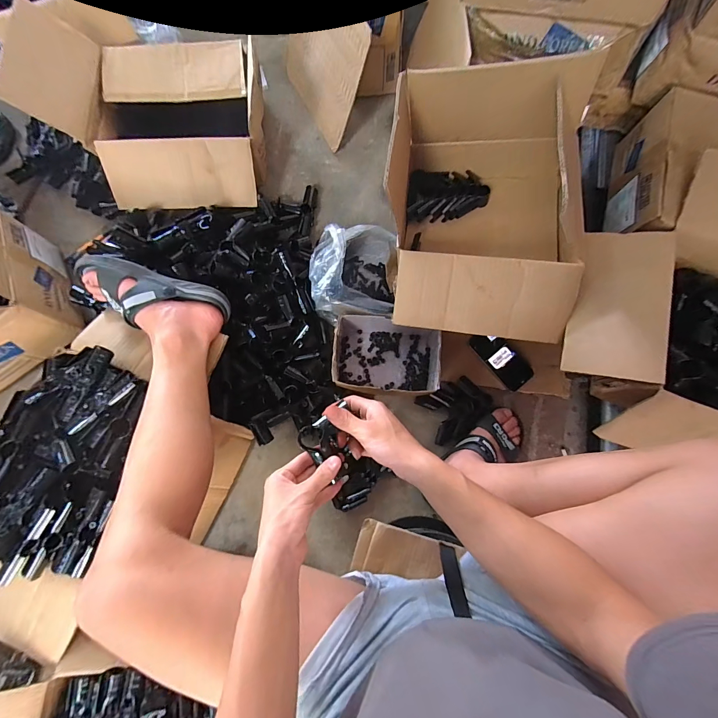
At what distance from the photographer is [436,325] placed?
2.063 feet

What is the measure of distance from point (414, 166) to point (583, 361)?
546 mm

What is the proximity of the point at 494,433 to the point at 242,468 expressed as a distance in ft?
1.695

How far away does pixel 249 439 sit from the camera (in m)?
0.688

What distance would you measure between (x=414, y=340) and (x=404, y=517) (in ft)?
1.216

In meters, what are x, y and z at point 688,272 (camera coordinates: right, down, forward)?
(0.619, -0.162, 0.629)

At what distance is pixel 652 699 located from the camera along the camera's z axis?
0.746 ft

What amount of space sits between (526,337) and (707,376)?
28.2 centimetres

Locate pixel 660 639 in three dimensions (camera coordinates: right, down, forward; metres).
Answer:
(0.228, 0.212, 0.253)

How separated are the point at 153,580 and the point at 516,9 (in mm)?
1051

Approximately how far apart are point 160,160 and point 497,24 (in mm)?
722

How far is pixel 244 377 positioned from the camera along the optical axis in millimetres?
661

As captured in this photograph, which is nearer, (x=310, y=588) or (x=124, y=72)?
(x=310, y=588)

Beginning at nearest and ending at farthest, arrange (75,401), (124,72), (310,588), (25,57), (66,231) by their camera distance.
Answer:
1. (310,588)
2. (75,401)
3. (25,57)
4. (124,72)
5. (66,231)

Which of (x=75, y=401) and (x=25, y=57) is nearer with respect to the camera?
(x=75, y=401)

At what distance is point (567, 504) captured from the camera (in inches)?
17.13

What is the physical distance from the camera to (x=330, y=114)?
834 mm

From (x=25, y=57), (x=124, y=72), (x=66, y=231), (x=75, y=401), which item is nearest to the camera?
(x=75, y=401)

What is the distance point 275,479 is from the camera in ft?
1.384

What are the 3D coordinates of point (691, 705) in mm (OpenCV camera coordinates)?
(208, 217, 209)

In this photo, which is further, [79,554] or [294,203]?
[294,203]

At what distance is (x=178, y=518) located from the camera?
18.38 inches

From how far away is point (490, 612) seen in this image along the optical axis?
0.410 meters
